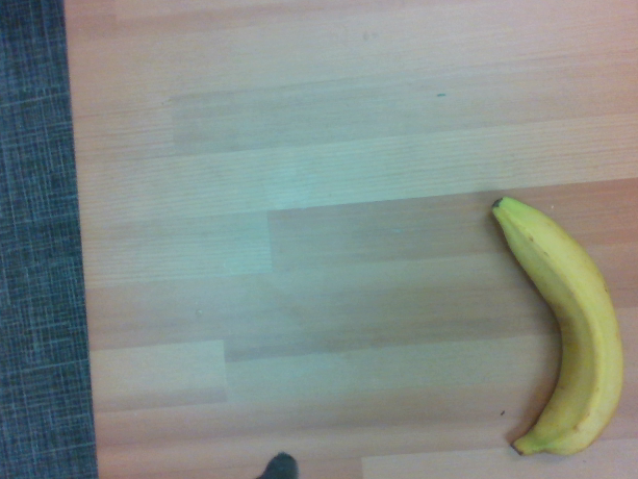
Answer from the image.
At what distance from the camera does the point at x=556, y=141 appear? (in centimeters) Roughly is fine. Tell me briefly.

42 centimeters from the camera.

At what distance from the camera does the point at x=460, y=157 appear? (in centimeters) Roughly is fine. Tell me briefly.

42 centimeters from the camera.

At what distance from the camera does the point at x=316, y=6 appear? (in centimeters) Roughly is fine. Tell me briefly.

43 centimeters from the camera.

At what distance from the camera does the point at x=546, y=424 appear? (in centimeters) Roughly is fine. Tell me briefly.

39 centimeters from the camera.

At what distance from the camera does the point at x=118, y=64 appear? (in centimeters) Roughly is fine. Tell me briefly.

43 centimeters from the camera.

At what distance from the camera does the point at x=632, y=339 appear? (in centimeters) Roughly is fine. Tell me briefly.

41 centimeters from the camera.

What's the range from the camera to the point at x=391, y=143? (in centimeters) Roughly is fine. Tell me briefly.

Somewhere near 42 centimeters.

